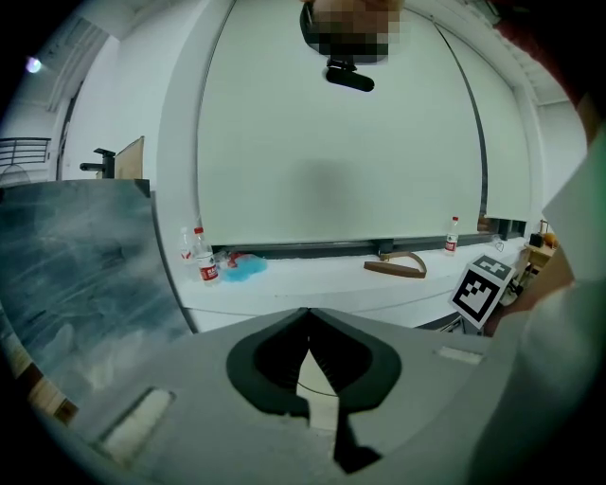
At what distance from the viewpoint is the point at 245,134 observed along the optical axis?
485 millimetres

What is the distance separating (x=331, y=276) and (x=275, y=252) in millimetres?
336

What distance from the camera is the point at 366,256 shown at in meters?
0.726

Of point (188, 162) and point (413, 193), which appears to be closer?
point (188, 162)

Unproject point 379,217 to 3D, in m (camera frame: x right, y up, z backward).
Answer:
(0.349, 0.102, -0.599)

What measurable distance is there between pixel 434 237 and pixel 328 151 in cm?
80.2

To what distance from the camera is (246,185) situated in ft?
1.820

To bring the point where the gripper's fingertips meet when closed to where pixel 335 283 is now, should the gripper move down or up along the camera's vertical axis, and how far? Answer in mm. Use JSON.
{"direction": "down", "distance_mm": 109}

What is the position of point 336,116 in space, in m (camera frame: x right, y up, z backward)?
(0.138, 0.498, -0.464)

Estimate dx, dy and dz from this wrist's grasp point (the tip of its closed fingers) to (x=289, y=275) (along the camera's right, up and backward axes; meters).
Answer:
(-0.063, -0.096, -0.478)

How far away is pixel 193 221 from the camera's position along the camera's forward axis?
1.853ft

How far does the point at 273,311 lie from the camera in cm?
46.7

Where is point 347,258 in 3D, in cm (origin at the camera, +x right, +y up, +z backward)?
(23.8, -9.6, -72.2)

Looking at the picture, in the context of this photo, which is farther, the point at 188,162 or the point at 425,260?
the point at 425,260

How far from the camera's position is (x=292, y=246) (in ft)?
2.455

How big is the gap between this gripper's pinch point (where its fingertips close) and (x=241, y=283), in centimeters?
49.7

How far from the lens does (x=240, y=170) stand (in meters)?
0.535

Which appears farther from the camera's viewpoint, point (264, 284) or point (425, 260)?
point (425, 260)

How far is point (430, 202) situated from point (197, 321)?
127.2 cm

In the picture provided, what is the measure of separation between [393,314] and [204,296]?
75.8 cm

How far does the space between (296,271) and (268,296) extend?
0.191 meters

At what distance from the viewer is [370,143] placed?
0.498 meters

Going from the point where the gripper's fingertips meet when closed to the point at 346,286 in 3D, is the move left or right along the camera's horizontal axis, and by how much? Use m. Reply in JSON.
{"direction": "right", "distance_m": 0.148}

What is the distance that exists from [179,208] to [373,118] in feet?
2.945

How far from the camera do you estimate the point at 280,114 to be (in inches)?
18.15
